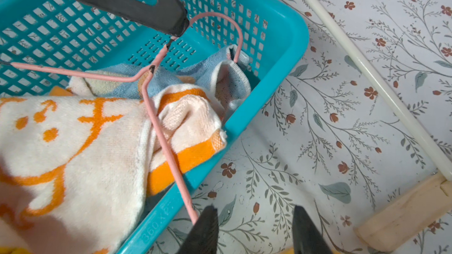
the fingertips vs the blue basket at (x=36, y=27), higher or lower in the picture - Lower.
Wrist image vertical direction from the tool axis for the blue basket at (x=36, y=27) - Up.
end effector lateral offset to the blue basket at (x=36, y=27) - 23.4 centimeters left.
